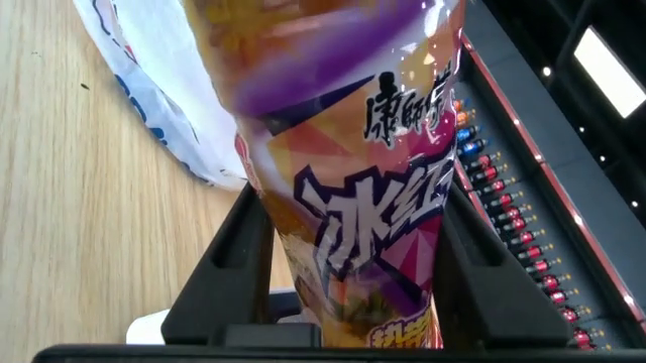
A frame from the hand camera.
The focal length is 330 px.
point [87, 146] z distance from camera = 17.6 cm
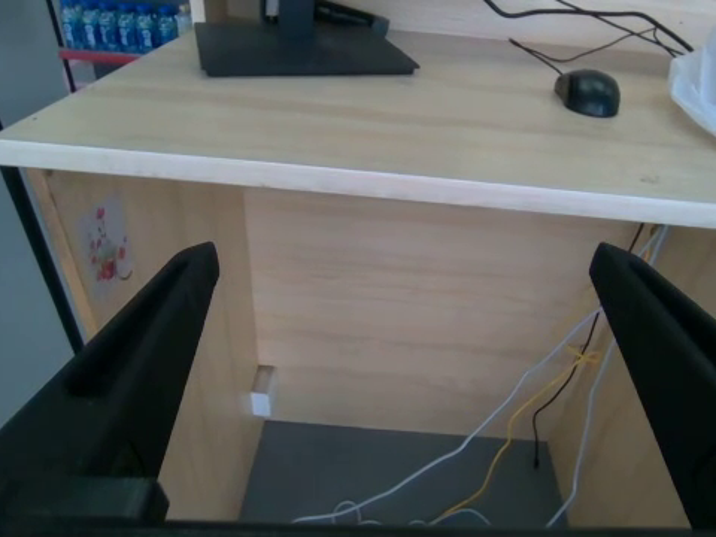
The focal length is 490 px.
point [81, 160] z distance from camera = 34.0 cm
